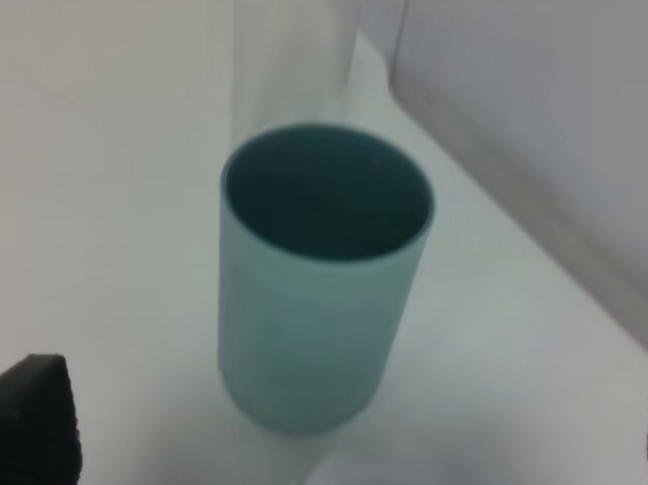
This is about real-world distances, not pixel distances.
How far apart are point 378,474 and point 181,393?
2.90 inches

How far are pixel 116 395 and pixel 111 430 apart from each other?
1.4cm

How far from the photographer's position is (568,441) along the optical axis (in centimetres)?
28.6

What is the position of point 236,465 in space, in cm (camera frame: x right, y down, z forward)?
(-2.9, 7.3, 25.8)

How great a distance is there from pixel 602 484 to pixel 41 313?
8.39 inches

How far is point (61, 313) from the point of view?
298 mm

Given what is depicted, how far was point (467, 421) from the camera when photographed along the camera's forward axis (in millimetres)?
284

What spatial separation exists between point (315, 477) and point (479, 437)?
6.3cm

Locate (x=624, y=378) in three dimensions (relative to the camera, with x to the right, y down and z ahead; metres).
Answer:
(0.122, 0.055, 0.314)

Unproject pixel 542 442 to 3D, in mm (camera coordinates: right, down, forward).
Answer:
(80, 73, 283)

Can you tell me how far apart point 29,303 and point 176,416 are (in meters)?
0.08

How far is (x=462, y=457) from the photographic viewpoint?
0.27 meters

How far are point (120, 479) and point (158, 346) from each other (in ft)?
0.17

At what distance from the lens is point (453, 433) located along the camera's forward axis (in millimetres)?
279

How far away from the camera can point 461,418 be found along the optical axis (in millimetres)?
285

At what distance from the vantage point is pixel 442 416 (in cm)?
28.4

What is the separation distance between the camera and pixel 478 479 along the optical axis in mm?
267

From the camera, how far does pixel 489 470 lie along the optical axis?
0.888 ft
